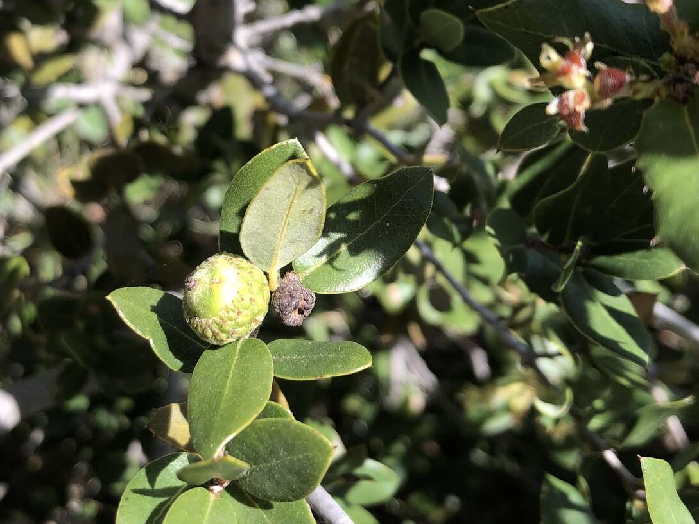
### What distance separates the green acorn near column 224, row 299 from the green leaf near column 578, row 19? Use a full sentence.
The green acorn near column 224, row 299 and the green leaf near column 578, row 19 are 73 millimeters apart.

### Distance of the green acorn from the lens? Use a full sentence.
In this image, the depth of the green acorn is roughly 180 millimeters.

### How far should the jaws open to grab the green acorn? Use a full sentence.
The green acorn measures 14 millimeters across.

